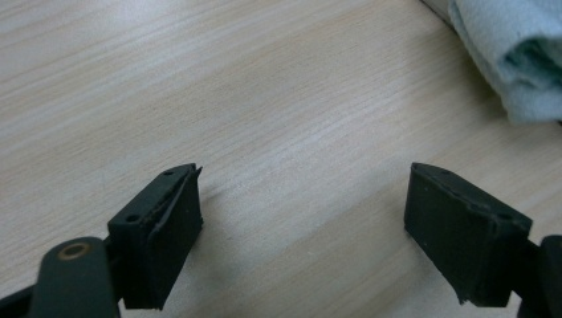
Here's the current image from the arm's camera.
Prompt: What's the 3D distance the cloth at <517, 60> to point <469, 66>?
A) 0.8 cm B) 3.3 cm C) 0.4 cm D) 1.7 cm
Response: B)

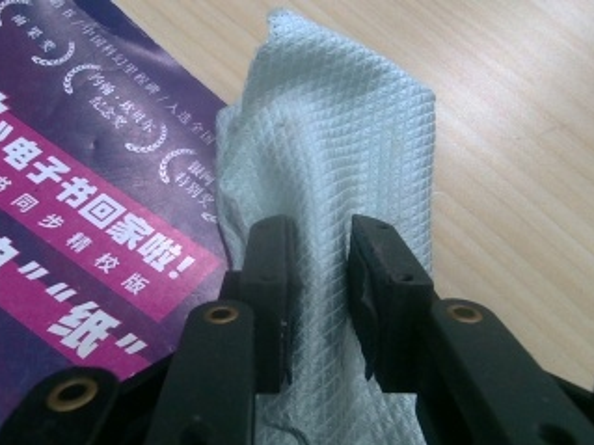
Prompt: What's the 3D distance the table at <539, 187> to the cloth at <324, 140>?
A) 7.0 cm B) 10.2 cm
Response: B)

